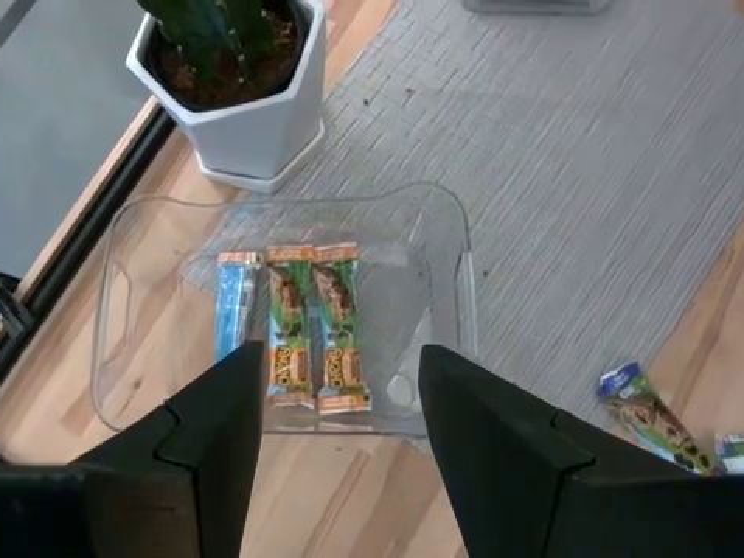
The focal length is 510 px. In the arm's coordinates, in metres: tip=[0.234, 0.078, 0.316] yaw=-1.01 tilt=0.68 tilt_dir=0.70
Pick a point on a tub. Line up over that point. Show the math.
Tub: pixel (449, 271)
Going straight down, the gripper lands at: (364, 431)
Gap right in the picture ≈ 0.080 m
Gap up in the picture ≈ 0.135 m
Picture right, in the arm's axes = (cos(yaw), sin(yaw)) = (cos(-1.01), sin(-1.01)) = (0.532, -0.847)
Picture up, in the arm's axes = (-sin(yaw), cos(yaw)) = (0.847, 0.532)
Move = gap right × picture right + gap up × picture up = 0.080 × (0.532, -0.847) + 0.135 × (0.847, 0.532) = (0.157, 0.004) m
New position = tip + move = (0.234, 0.078) + (0.157, 0.004) = (0.391, 0.082) m
Distance to move = √(0.157² + 0.004²) = 0.157 m
Lined up before moving (within 0.02 m)? 0.157 ≥ 0.02, so no
